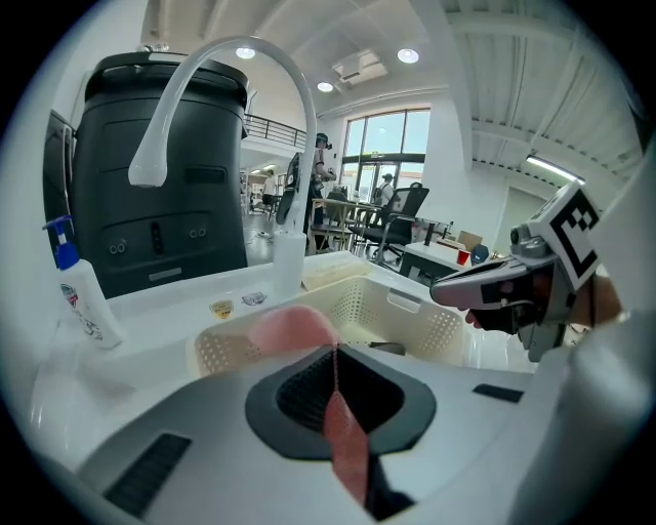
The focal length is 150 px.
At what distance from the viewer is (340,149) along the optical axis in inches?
191.60

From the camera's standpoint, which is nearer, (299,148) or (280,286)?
(280,286)

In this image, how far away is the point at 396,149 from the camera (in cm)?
383.2

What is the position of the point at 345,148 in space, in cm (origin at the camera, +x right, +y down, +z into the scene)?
(54.3, -439.6, 492.7)

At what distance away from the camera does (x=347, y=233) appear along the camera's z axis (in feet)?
4.66

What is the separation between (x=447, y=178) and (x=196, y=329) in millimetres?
4749

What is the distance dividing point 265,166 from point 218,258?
5981mm

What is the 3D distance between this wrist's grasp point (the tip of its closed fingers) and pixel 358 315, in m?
0.29

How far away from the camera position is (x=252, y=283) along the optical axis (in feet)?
0.91

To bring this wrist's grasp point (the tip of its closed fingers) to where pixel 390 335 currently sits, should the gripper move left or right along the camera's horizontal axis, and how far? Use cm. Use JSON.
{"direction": "right", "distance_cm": 13.1}

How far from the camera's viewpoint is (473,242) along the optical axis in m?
2.86

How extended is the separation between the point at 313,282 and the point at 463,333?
0.29 m

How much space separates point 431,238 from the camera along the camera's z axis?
1037 millimetres

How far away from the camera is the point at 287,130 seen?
4.25 meters

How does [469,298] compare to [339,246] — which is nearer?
[469,298]

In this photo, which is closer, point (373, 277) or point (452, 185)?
point (373, 277)

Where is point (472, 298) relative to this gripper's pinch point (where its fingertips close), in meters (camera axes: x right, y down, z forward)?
(0.130, -0.021, 0.009)

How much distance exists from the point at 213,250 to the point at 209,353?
37.5cm

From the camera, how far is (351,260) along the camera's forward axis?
43.2 cm

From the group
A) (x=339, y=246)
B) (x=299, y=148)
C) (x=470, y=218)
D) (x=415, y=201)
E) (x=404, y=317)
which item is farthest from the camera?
(x=299, y=148)

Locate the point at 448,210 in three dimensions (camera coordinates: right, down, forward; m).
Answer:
(2.906, -1.376, 3.182)

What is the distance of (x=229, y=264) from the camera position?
1.549ft

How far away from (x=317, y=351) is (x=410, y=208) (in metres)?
1.63

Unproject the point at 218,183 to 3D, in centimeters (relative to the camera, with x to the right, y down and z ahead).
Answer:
(-32.6, -24.1, 35.8)

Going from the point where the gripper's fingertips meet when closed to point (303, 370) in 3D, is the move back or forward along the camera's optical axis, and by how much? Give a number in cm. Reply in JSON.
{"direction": "back", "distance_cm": 4.0}

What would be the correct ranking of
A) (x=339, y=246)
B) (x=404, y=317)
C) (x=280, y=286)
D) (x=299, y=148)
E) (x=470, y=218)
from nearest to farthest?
1. (x=280, y=286)
2. (x=404, y=317)
3. (x=339, y=246)
4. (x=470, y=218)
5. (x=299, y=148)
